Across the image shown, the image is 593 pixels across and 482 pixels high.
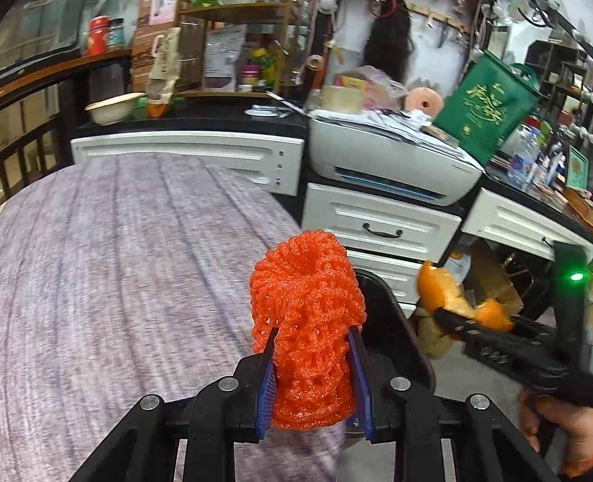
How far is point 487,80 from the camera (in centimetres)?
48.4

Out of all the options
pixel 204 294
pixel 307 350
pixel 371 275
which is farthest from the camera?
pixel 371 275

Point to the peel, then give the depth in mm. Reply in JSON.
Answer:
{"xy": [457, 299], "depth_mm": 227}

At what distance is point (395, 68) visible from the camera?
27.47 inches

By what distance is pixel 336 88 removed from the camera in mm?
548

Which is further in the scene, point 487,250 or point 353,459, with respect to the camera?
point 487,250

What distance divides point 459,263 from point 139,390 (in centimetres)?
107.2

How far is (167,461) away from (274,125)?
0.62 meters

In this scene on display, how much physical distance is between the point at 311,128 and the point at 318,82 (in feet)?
1.16

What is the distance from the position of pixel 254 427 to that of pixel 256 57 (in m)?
0.91

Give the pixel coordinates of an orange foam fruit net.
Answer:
(308, 322)

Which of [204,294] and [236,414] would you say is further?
[204,294]

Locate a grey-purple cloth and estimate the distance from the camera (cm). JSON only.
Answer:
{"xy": [111, 279], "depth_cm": 22.0}

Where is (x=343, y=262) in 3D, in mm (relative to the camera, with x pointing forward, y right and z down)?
(123, 22, 10)

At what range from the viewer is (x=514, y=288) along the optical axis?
914mm

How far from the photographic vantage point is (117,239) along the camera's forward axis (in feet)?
0.88

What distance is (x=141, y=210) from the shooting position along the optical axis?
12.46 inches

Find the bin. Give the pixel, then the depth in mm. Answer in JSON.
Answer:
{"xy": [395, 322], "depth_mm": 441}

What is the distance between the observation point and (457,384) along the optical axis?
82.2cm

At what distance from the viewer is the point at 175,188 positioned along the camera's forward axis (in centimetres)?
36.6

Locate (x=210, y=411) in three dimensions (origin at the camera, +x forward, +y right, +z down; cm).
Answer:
(6.1, -2.5, 4.7)
